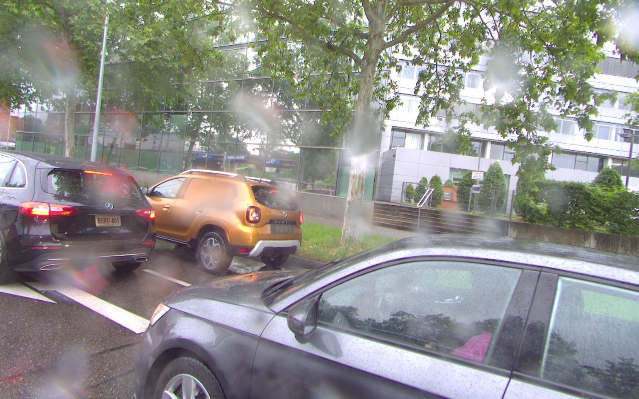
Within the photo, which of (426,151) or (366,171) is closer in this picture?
(366,171)

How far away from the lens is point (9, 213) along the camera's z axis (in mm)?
4545

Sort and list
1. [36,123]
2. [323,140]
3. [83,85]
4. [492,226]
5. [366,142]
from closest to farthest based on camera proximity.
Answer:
1. [366,142]
2. [492,226]
3. [83,85]
4. [323,140]
5. [36,123]

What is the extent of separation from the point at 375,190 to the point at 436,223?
10.8 feet

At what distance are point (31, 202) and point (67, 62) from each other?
14728 millimetres

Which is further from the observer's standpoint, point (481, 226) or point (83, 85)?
point (83, 85)

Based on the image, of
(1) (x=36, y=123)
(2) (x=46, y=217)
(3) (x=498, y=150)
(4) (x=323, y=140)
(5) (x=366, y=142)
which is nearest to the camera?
(2) (x=46, y=217)

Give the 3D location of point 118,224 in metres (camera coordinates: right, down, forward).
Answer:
(-2.58, 0.31, 5.05)

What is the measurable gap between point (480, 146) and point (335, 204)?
31.1m

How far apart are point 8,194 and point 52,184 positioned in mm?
571

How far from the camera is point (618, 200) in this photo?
14255mm

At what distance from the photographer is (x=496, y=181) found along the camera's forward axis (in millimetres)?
19675

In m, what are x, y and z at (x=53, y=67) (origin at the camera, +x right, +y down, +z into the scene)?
(-11.57, -5.53, 17.19)

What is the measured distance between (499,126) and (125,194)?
736 cm

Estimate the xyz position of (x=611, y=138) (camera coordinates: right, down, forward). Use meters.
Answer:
(34.88, -7.01, 45.26)

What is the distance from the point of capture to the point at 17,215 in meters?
4.26

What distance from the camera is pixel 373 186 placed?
63.8 ft

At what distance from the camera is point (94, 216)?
4831 mm

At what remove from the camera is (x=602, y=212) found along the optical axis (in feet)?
47.5

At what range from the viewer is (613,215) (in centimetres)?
1453

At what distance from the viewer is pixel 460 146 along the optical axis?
11747mm

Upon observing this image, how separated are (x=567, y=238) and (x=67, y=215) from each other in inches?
640

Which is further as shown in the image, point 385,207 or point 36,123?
point 36,123
